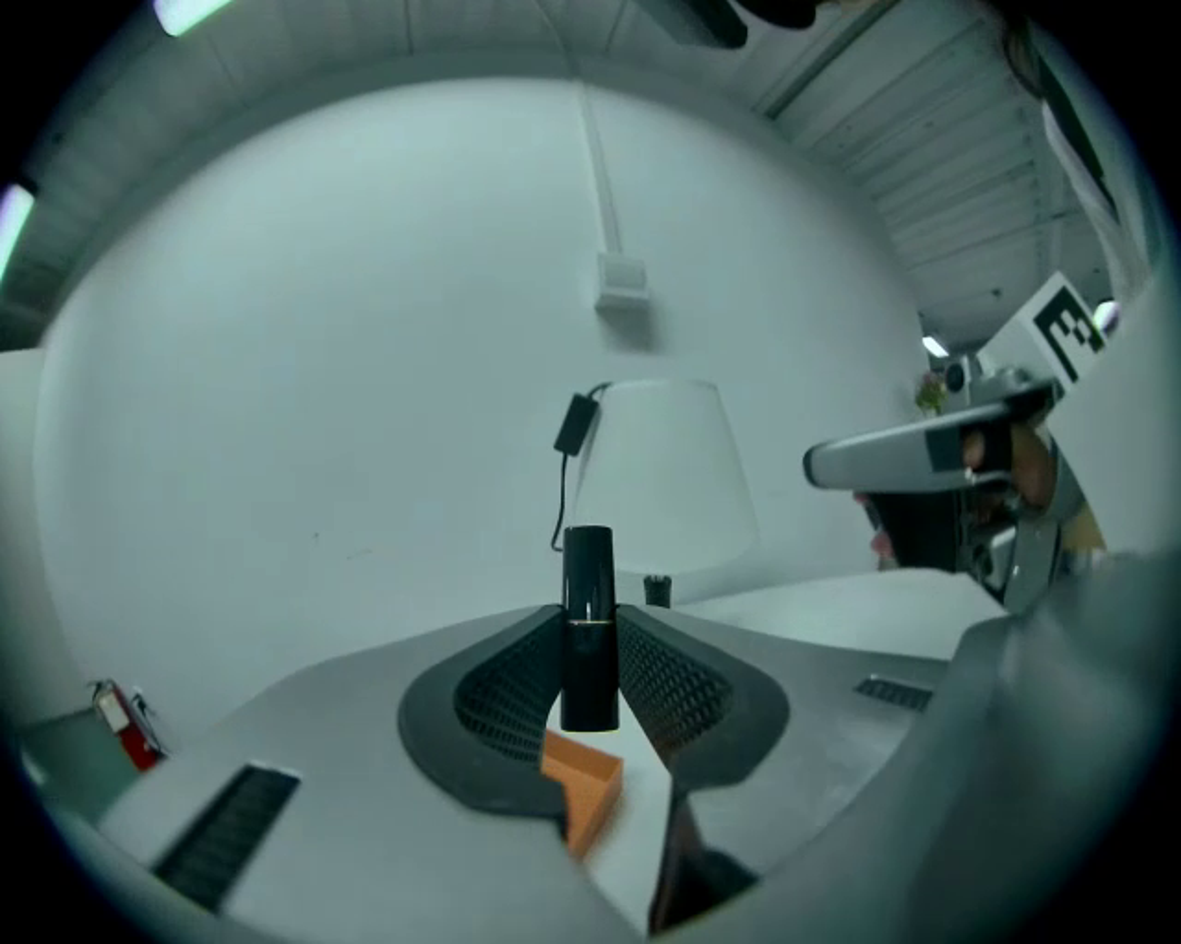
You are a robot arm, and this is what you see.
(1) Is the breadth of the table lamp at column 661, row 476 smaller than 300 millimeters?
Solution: Yes.
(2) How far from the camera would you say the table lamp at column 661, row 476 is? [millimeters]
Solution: Around 240 millimeters.
